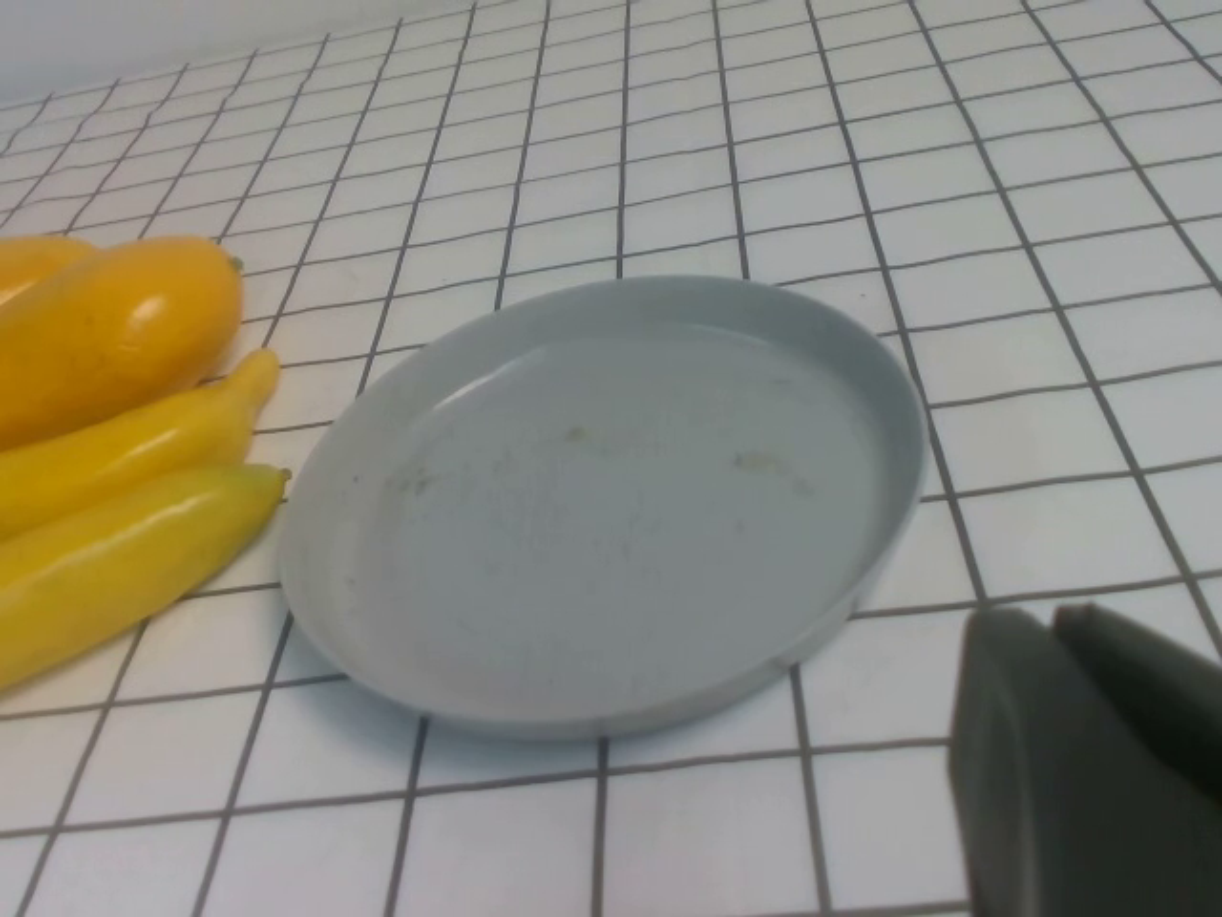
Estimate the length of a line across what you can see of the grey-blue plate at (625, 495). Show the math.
Actual size: about 19.1 cm
Opposite edges: (288, 602), (922, 417)
Size in pixels = sqrt((922 - 288)^2 + (602 - 417)^2) = 660 px
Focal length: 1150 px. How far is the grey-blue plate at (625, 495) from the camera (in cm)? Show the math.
Depth = focal length * actual size / size in pixels = 1150 * 19.1 / 660 = 33.3 cm
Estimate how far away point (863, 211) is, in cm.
45.6
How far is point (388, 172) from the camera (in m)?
0.575
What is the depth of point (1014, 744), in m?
0.099
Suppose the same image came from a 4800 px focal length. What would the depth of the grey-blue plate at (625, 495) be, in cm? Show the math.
Depth = focal length * actual size / size in pixels = 4800 * 19.1 / 660 = 138.9 cm
